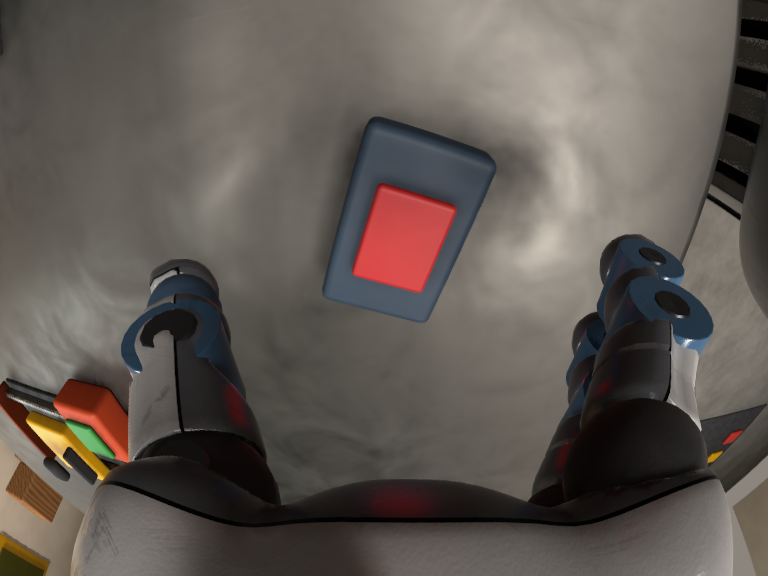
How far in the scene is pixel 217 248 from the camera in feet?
0.55

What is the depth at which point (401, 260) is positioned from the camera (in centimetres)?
14.2

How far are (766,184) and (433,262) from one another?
9.35 inches

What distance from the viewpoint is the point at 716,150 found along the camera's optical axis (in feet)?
0.40

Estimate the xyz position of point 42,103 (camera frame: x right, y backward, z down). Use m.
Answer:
(-0.178, -0.119, -0.096)

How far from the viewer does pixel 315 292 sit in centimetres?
18.1

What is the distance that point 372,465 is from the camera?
280mm

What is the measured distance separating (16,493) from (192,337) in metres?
3.74

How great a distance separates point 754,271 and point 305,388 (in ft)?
1.05

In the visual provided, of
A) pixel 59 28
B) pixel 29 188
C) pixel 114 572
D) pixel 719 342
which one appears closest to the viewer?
pixel 114 572

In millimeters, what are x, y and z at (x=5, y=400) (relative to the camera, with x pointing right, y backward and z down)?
(-451, -265, 134)

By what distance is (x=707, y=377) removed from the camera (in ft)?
4.91

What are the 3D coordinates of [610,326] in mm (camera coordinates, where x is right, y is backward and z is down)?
(54, -77, 9)

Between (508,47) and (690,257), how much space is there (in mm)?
1496

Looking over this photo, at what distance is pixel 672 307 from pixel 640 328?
1.3 centimetres

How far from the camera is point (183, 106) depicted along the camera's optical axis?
128 mm

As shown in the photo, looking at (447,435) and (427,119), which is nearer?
(427,119)

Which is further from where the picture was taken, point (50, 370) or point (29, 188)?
point (50, 370)

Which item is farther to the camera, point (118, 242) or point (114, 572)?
point (118, 242)

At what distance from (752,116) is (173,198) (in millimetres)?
400

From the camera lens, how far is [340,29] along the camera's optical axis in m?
0.11

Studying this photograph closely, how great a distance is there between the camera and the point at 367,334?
0.20 meters

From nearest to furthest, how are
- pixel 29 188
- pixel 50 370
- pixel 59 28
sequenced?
1. pixel 59 28
2. pixel 29 188
3. pixel 50 370
